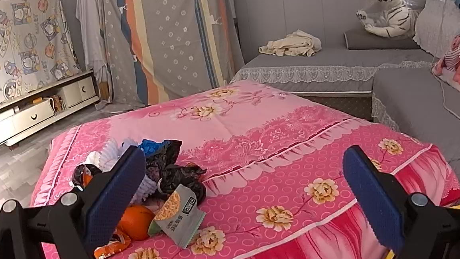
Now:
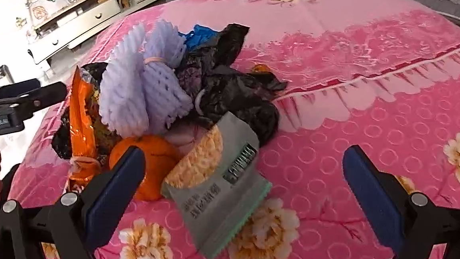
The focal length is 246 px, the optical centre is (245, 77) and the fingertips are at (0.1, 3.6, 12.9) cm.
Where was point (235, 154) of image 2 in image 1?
[187, 202]
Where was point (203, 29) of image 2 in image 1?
[149, 142]
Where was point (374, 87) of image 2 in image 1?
[262, 166]
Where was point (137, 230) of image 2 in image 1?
[139, 253]
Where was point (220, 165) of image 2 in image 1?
[180, 207]
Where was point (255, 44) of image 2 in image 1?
[186, 150]
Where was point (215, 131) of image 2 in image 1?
[175, 193]
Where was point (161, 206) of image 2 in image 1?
[149, 241]
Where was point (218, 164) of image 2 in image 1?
[179, 207]
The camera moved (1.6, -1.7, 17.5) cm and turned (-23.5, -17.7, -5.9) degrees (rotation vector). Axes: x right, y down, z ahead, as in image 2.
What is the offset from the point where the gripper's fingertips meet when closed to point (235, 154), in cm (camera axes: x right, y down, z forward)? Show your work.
Match in image 1: (187, 202)
Lens distortion: too large to triangulate
Estimated depth ≈ 13.3 cm
Right of the camera = (x - centre x) · depth / focal length = (235 - 245) · 13.3 / 246 = -0.5 cm
Down from the camera = (y - centre y) · depth / focal length = (154 - 77) · 13.3 / 246 = 4.2 cm
Offset = (right, down, depth) - fingertips = (-0.5, 4.2, 13.3) - (0.1, 3.6, 12.9) = (-0.6, 0.6, 0.4) cm
Between the fingers? yes
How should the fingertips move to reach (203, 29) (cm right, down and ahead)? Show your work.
Match in image 1: (149, 142)
Lens distortion: too large to triangulate
Estimated depth ≈ 34.3 cm
Right of the camera ≈ -6.1 cm
Down from the camera ≈ -6.9 cm
Offset = (right, down, depth) - fingertips = (-6.1, -6.9, 34.3) - (0.1, 3.6, 12.9) = (-6.2, -10.5, 21.4) cm
Between the fingers? no
